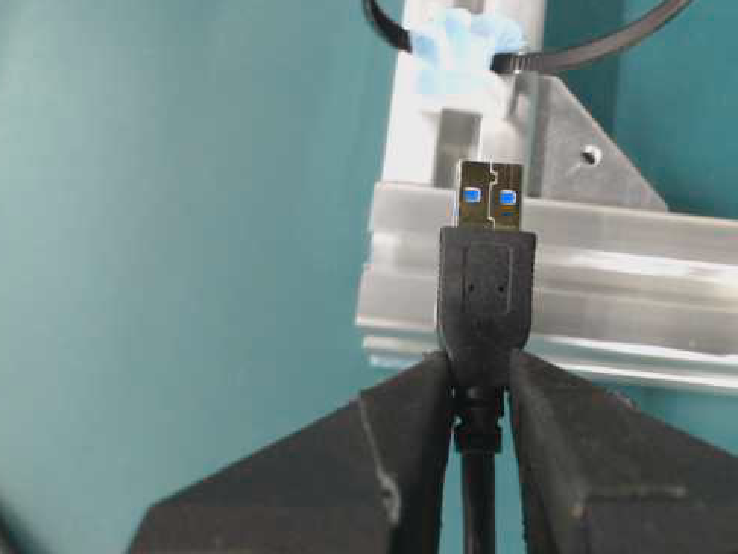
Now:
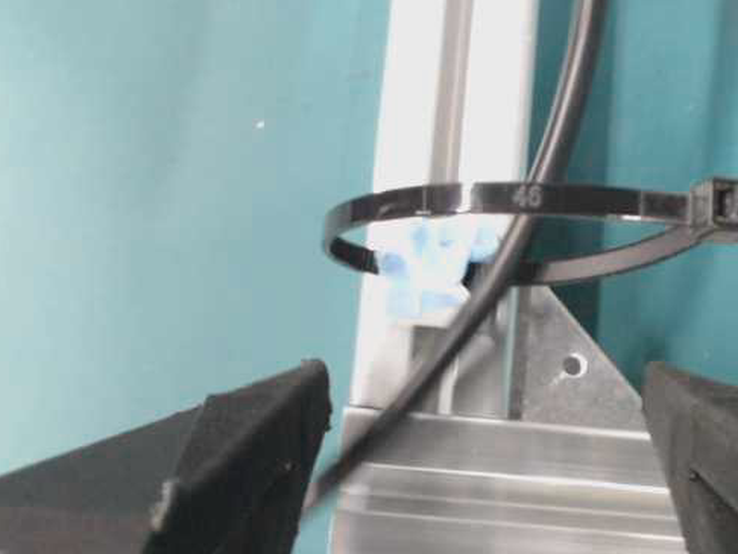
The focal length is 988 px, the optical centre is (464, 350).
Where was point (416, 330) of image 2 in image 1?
[445, 114]
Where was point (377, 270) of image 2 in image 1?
[410, 48]
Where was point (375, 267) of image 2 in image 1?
[409, 45]
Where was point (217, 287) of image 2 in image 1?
[259, 105]
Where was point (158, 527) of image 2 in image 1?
on the gripper
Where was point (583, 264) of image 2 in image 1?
[600, 44]
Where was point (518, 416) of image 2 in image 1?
[538, 197]
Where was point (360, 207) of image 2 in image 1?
out of view
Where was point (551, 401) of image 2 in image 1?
[568, 188]
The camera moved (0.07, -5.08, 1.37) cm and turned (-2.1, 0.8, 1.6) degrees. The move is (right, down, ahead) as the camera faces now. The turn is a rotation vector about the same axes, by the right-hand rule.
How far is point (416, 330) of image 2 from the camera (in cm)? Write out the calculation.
Same point in image 1: (445, 114)
Lens distortion: small
With the camera's turn undone = (445, 114) rotated by (2.1, -0.8, -1.6) degrees = (424, 76)
Shift in y = 76 - 330 = -254 px
Pixels from centre = 76 - 350 = -274 px
Depth = (focal length · move down - pixels from centre · move ahead) / shift = (988 · (-5.08) - (-274) · 1.37) / (-254) = (-5019.04 - (-375.38)) / (-254) = -4643.66 / (-254) = 18.3 cm
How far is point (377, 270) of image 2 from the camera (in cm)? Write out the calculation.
Same point in image 1: (410, 48)
Lens distortion: small
With the camera's turn undone = (410, 48) rotated by (2.1, -0.8, -1.6) degrees = (386, 9)
Shift in y = 9 - 270 = -261 px
Pixels from centre = 9 - 350 = -341 px
Depth = (focal length · move down - pixels from centre · move ahead) / shift = (988 · (-5.08) - (-341) · 1.37) / (-261) = (-5019.04 - (-467.17)) / (-261) = -4551.87 / (-261) = 17.4 cm
